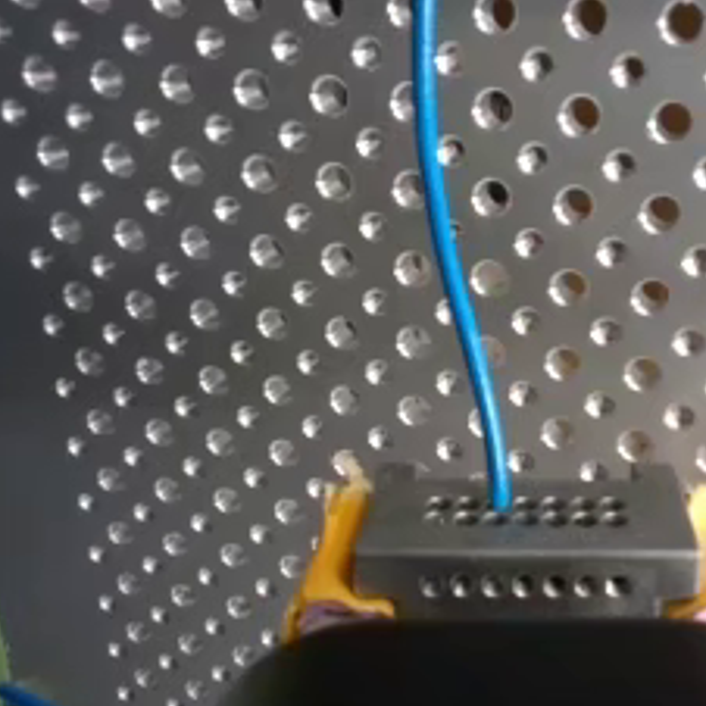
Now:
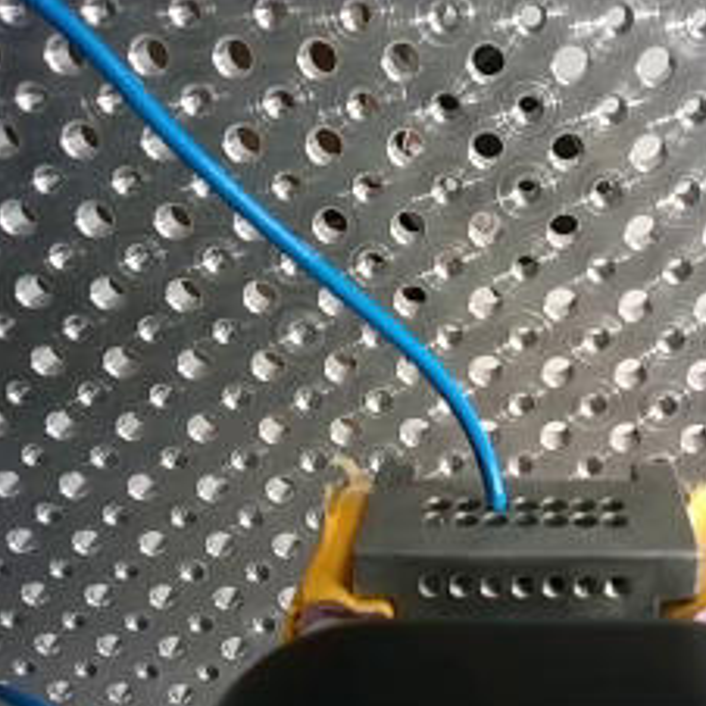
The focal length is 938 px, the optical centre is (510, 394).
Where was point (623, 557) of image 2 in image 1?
moved
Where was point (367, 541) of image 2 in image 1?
on the gripper
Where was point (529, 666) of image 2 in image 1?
on the gripper
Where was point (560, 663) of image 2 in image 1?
on the gripper
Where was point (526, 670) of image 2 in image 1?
on the gripper
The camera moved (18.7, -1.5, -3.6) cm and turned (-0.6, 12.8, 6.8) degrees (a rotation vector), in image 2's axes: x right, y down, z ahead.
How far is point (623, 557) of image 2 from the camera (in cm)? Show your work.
In image 1: it moved, so can't triangulate
Depth ≈ 11.5 cm
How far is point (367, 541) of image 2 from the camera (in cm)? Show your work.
In image 1: it moves with the camera, so can't triangulate
Depth ≈ 12.0 cm
